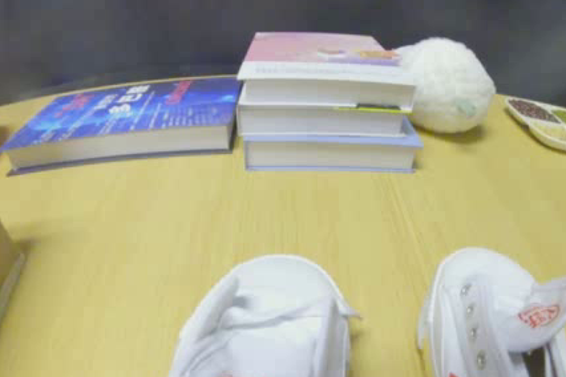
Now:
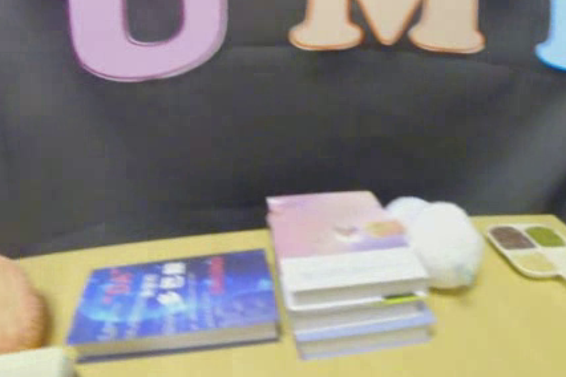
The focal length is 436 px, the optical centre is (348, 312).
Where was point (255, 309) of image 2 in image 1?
[207, 115]
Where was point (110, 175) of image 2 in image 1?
[108, 28]
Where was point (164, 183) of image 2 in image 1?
[160, 35]
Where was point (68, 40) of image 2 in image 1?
out of view
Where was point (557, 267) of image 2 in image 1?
out of view
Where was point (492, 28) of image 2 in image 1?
out of view
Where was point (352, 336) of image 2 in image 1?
[313, 153]
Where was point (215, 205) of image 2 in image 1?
[211, 57]
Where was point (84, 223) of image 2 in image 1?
[75, 77]
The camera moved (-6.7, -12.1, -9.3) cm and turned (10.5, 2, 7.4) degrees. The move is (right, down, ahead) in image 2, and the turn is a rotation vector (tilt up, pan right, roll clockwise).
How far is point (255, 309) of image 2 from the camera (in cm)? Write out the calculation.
In image 1: (207, 115)
Lens distortion: too large to triangulate
Estimated depth ≈ 48.8 cm
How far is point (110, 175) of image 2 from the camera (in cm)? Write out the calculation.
In image 1: (108, 28)
Lens distortion: too large to triangulate
Estimated depth ≈ 66.6 cm
